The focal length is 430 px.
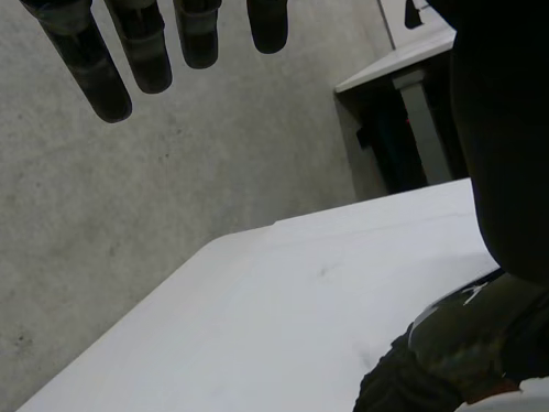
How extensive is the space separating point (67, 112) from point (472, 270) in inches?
26.98

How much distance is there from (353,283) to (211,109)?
0.702m

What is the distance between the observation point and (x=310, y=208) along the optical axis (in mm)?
1388

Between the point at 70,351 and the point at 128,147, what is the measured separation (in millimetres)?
388

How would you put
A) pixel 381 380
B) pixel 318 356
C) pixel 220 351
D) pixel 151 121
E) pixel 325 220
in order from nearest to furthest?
pixel 381 380 → pixel 318 356 → pixel 220 351 → pixel 325 220 → pixel 151 121

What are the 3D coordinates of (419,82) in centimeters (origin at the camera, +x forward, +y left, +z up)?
(159.7, -53.7, 45.8)

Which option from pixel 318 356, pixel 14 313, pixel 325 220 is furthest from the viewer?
pixel 325 220

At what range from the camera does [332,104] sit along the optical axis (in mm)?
1701

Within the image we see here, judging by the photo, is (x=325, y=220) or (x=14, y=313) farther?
(x=325, y=220)

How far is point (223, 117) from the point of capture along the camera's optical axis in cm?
111.5

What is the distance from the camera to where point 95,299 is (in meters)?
0.725

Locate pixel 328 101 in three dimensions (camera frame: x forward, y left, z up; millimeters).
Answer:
(1666, -207, 398)

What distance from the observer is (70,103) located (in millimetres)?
767

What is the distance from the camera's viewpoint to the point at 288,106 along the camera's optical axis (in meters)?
1.404

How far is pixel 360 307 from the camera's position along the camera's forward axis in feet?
1.528

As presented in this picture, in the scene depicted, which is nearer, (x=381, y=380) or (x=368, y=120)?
(x=381, y=380)

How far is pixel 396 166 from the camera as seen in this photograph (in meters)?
1.984

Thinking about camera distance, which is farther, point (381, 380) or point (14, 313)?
point (14, 313)

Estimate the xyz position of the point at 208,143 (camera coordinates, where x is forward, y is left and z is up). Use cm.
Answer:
(104.5, 15.8, 14.9)

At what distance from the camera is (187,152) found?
3.222 ft

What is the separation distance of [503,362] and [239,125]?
1033 millimetres

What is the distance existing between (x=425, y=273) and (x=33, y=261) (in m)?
0.564

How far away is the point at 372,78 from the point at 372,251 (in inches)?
49.13
